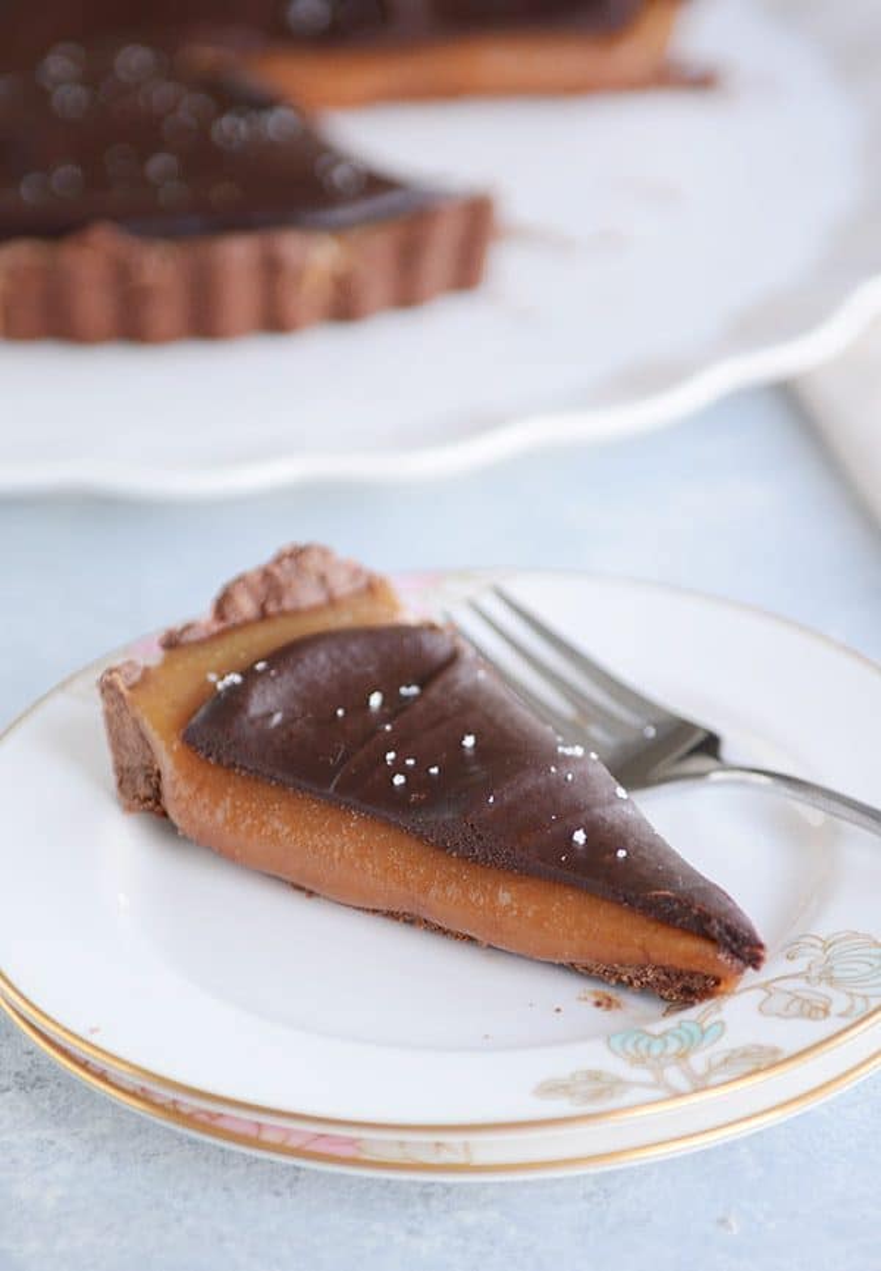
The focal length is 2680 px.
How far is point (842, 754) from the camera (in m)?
0.41
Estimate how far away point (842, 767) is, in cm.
40.8
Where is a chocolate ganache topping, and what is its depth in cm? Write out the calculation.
Position in the image: (452, 767)
Edge pixels: (232, 675), (761, 944)
Span in pixels = sqrt((761 - 232)**2 + (944 - 675)**2) = 593 px
Real span ~ 8.8 cm
Depth = focal length * real span / span in pixels = 2680 * 8.8 / 593 = 39.8 cm
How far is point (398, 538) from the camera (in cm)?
52.1
